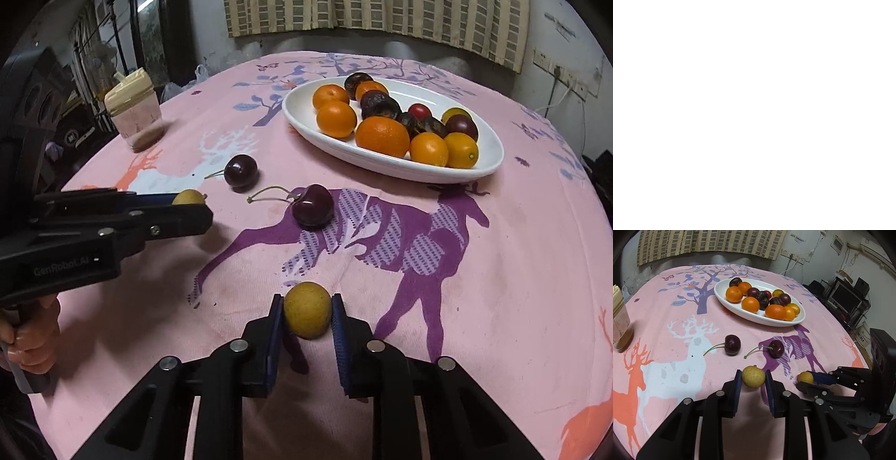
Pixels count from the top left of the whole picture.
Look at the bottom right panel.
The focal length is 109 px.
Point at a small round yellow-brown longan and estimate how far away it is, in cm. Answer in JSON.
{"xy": [753, 376], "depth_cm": 10.6}
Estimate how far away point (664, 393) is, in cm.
9.7
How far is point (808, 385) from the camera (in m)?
0.14
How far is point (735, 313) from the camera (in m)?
0.20
